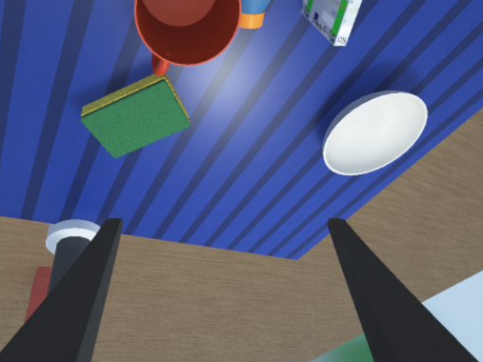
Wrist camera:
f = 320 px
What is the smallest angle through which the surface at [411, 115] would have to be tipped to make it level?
about 54°

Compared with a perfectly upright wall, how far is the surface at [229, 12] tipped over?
about 1°

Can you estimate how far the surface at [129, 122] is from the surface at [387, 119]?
about 0.368 m

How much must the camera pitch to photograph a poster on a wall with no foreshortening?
about 41°

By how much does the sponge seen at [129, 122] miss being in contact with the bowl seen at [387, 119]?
about 0.185 m

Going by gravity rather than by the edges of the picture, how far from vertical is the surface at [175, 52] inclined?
about 1°

